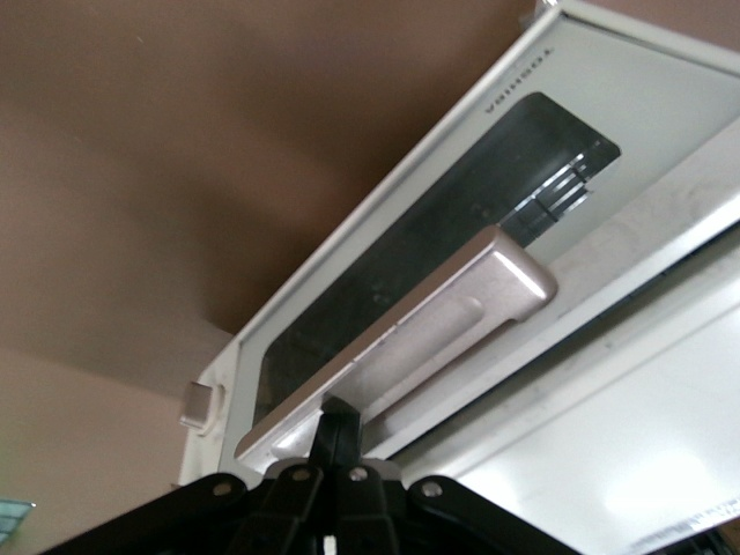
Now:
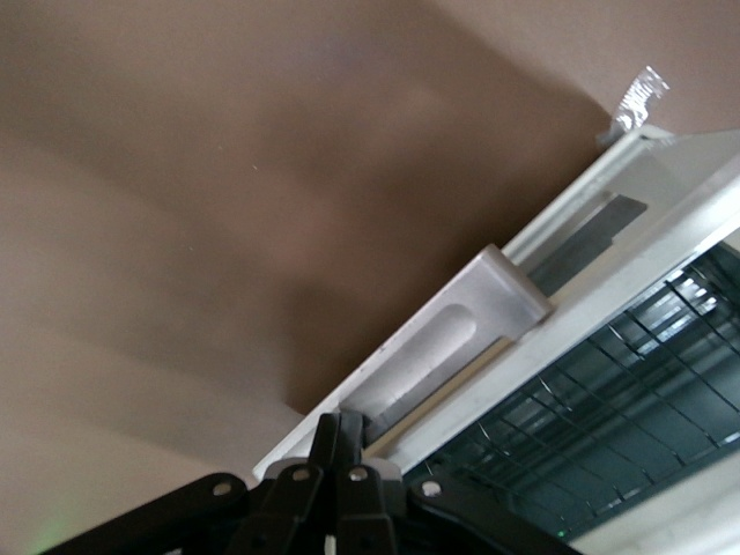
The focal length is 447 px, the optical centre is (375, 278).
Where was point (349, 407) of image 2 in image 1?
moved
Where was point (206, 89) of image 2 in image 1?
out of view
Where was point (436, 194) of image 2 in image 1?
[350, 83]
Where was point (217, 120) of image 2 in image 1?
out of view
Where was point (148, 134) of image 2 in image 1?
out of view
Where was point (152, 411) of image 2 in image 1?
[59, 328]
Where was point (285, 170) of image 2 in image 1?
[175, 46]
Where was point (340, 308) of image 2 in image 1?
[255, 213]
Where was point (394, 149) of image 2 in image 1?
[300, 26]
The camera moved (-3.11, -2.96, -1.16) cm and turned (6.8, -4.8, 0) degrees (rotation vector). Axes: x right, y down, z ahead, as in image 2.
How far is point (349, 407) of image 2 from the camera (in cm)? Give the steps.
Same point in image 1: it moved, so can't triangulate
Depth ≈ 17.7 cm
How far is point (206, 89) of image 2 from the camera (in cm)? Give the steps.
Same point in image 1: out of view, so can't triangulate
Depth ≈ 23.7 cm
